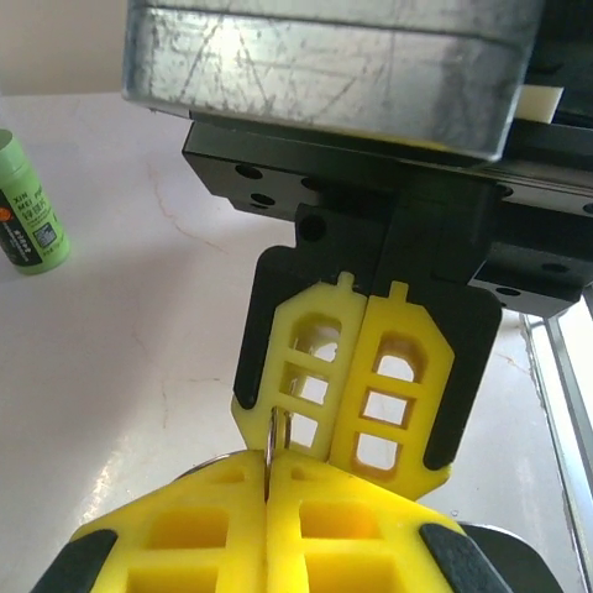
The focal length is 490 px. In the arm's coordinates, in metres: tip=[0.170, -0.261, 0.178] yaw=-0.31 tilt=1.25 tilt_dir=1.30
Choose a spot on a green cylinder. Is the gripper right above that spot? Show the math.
Green cylinder: at (10, 200)
Going straight down, the gripper lands: below the picture
Gap right in the picture: about -0.199 m
Gap up in the picture: about 0.261 m
Picture right, in the arm's axes = (cos(yaw), sin(yaw)) = (cos(-0.31), sin(-0.31)) = (0.952, -0.305)
Picture up, in the arm's axes = (-sin(yaw), cos(yaw)) = (0.305, 0.952)
Move = gap right * picture right + gap up * picture up = -0.199 * (0.952, -0.305) + 0.261 * (0.305, 0.952) = (-0.110, 0.309) m
Target = tip + move = (0.170, -0.261) + (-0.110, 0.309) = (0.060, 0.048) m
Distance to move = sqrt((-0.110)^2 + 0.309^2) = 0.328 m
Lined up (within 0.02 m)? 0.328 >= 0.02, so no
